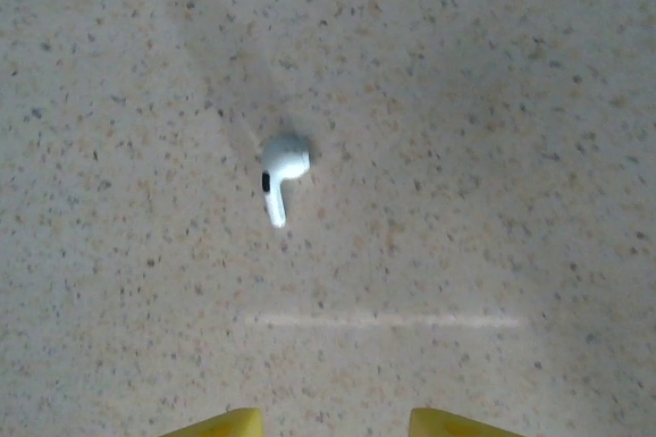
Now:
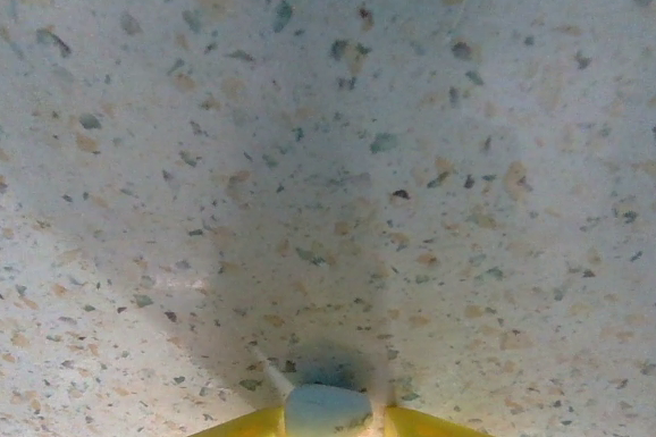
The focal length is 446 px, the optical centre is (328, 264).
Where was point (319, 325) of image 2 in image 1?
[293, 108]
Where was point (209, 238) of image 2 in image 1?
[239, 60]
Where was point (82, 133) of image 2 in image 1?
[186, 11]
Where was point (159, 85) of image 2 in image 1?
out of view
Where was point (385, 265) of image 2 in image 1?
[321, 64]
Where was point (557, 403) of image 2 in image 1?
[429, 152]
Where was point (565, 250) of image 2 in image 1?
[406, 43]
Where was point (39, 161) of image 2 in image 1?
[167, 29]
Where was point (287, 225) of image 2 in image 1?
[274, 47]
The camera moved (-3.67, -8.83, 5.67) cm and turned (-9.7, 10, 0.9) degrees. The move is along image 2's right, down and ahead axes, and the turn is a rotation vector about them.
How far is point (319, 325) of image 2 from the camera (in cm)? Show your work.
In image 1: (293, 108)
Lens distortion: small
Without the rotation = (293, 108) rotated by (9.7, -10, -0.9) degrees = (203, 11)
Shift in y = 11 - 325 = -314 px
Pixels from centre = 11 - 264 = -253 px
Depth = (focal length * move down - pixels from centre * move ahead) / shift = (446 * (-8.83) - (-253) * 5.67) / (-314) = (-3938.18 - (-1434.51)) / (-314) = -2503.67 / (-314) = 8.0 cm
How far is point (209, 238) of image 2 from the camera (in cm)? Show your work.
In image 1: (239, 60)
Lens distortion: small
Without the rotation = (239, 60) rotated by (9.7, -10, -0.9) degrees = (135, -53)
Shift in y = -53 - 238 = -291 px
Pixels from centre = -53 - 264 = -317 px
Depth = (focal length * move down - pixels from centre * move ahead) / shift = (446 * (-8.83) - (-317) * 5.67) / (-291) = (-3938.18 - (-1797.39)) / (-291) = -2140.79 / (-291) = 7.4 cm
